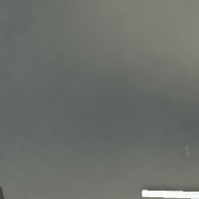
1. I'd like the distance from the camera to pixel column 182, row 185.
0.150 metres
2. Say the depth of pixel column 115, row 143.
0.161 metres
3. How far into the scene is pixel column 43, row 82, counting from the camera?
0.168 metres
